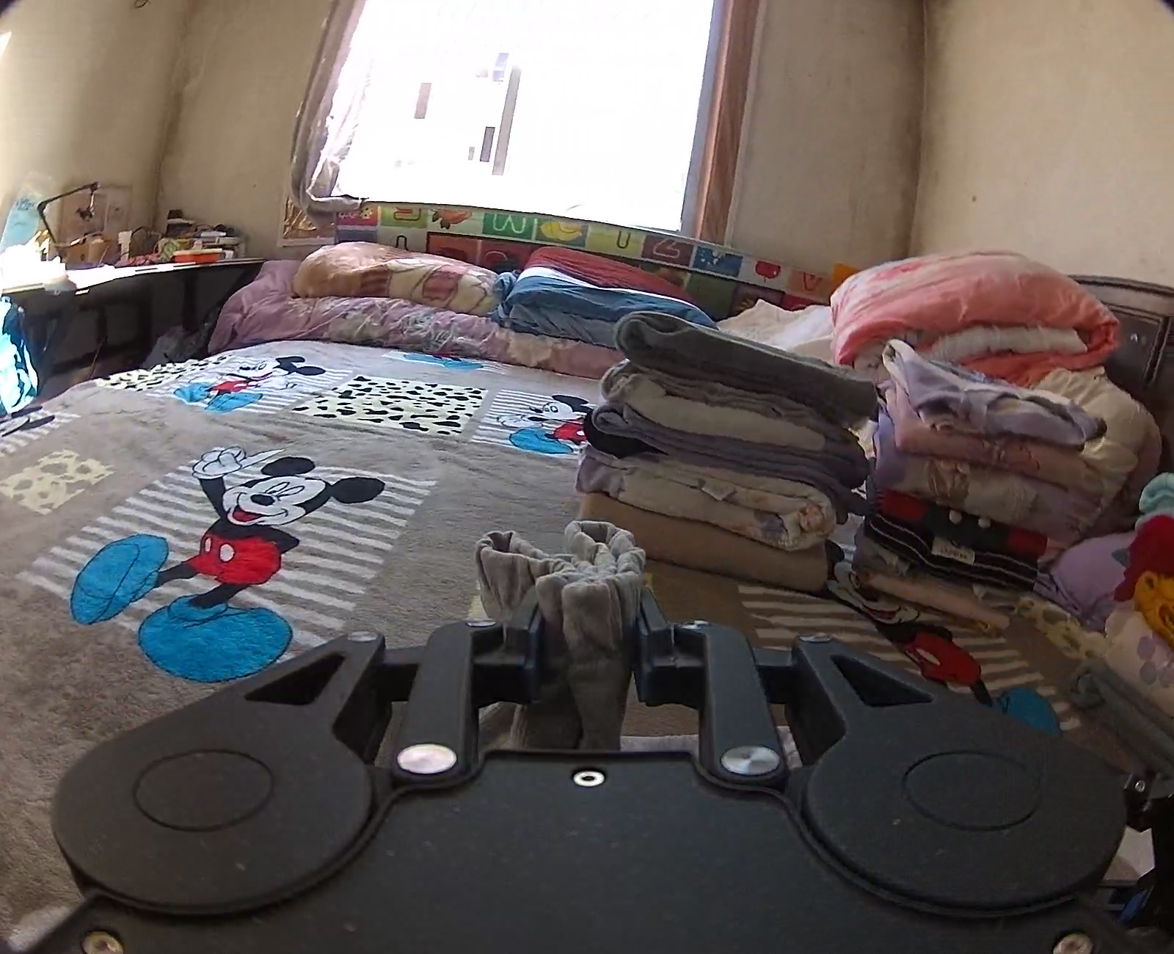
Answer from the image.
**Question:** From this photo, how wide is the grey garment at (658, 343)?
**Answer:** 4.4 cm

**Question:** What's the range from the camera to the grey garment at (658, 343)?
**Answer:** 46.8 cm

